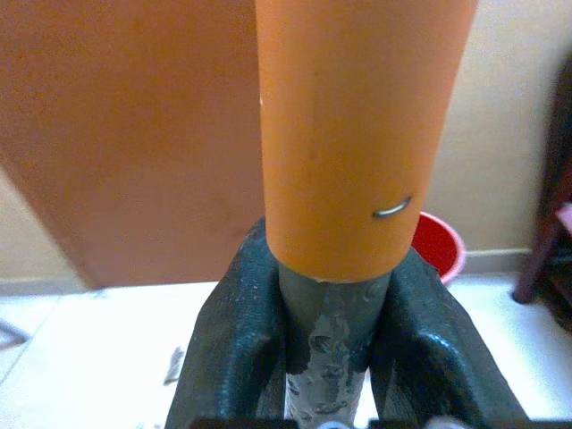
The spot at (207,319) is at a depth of 62 millimetres.
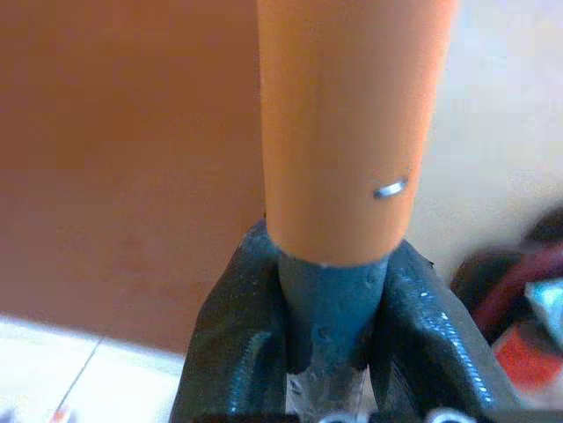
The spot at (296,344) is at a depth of 71 millimetres.
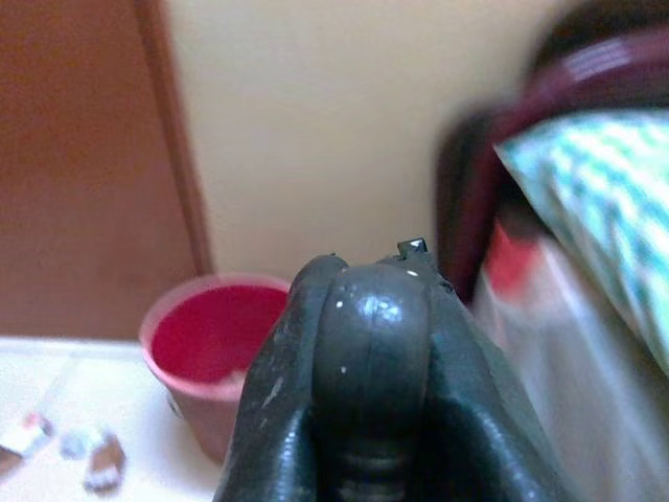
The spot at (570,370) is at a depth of 389 millimetres.
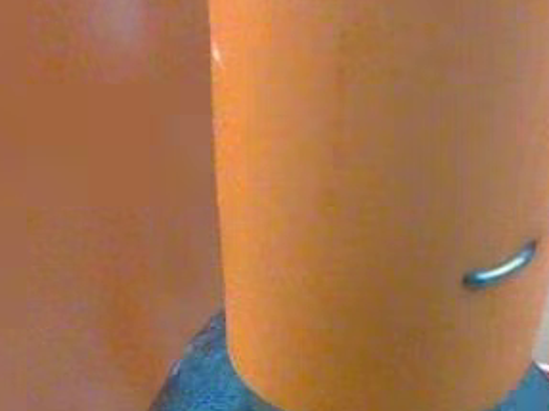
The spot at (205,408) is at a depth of 67 millimetres.
